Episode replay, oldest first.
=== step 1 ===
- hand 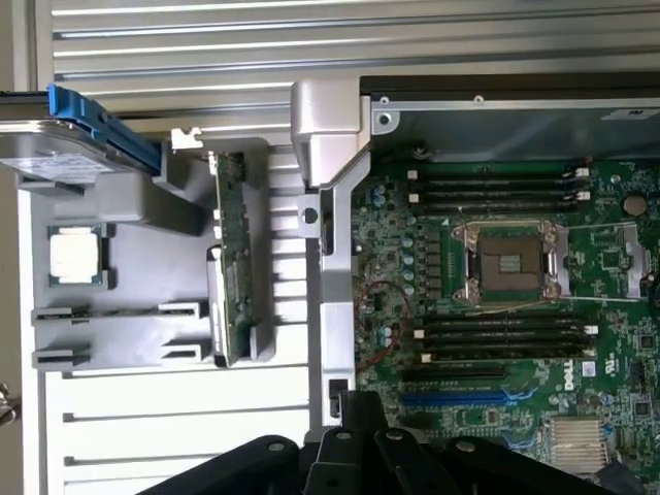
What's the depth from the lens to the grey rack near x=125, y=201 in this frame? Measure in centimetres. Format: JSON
{"estimate_cm": 23.3}
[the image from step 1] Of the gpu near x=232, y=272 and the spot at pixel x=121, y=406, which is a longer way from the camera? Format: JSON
{"estimate": "spot at pixel x=121, y=406"}
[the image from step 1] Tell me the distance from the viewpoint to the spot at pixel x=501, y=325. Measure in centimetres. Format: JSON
{"estimate_cm": 35.5}
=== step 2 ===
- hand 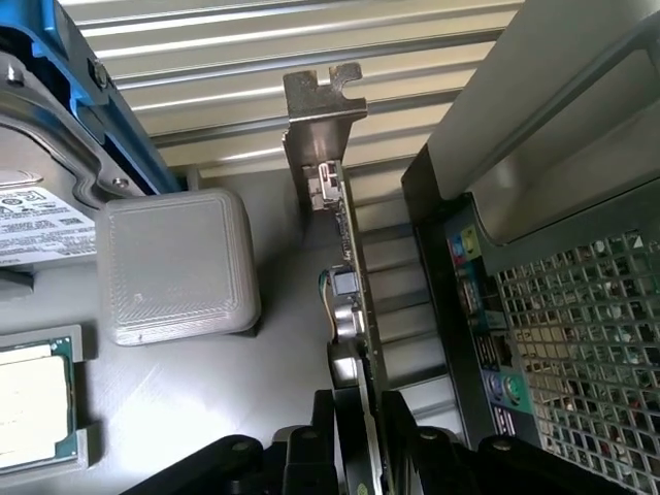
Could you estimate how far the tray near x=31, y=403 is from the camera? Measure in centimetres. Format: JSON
{"estimate_cm": 18.1}
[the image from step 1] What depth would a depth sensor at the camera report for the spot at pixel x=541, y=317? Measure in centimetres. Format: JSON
{"estimate_cm": 35.4}
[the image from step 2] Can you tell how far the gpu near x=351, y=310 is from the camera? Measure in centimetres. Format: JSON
{"estimate_cm": 14.0}
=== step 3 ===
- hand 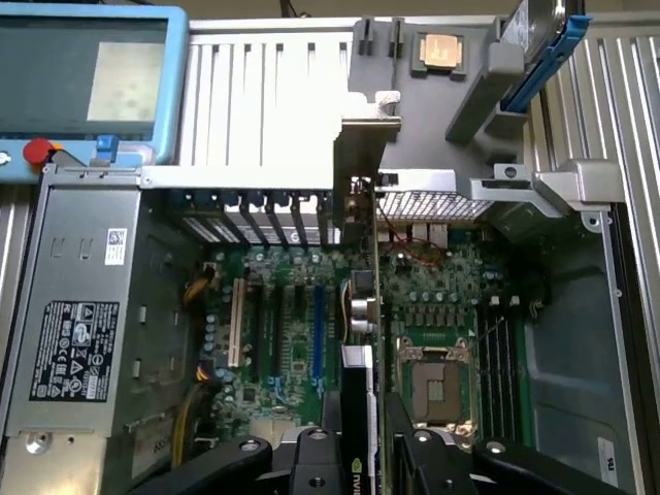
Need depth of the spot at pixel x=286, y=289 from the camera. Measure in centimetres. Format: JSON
{"estimate_cm": 42.0}
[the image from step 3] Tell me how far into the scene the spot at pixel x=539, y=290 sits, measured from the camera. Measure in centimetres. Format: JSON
{"estimate_cm": 38.0}
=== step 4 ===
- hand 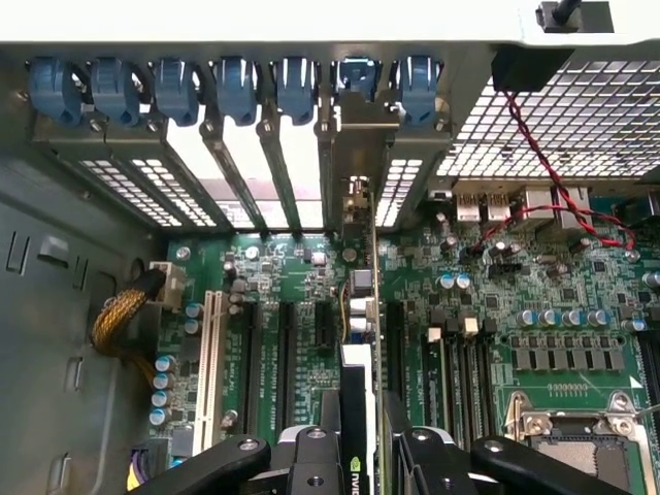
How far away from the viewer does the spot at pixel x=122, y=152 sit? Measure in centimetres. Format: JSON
{"estimate_cm": 15.0}
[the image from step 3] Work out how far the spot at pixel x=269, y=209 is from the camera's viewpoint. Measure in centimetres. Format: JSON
{"estimate_cm": 32.4}
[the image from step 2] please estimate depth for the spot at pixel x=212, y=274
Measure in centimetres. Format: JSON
{"estimate_cm": 7.8}
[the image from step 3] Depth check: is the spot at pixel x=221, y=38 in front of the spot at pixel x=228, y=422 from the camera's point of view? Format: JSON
{"estimate": false}
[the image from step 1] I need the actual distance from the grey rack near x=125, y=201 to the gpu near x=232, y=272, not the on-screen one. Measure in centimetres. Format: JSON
{"estimate_cm": 9.7}
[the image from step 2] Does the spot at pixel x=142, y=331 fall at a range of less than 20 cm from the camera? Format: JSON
{"estimate": true}
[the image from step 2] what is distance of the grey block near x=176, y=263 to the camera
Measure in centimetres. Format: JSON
{"estimate_cm": 7.8}
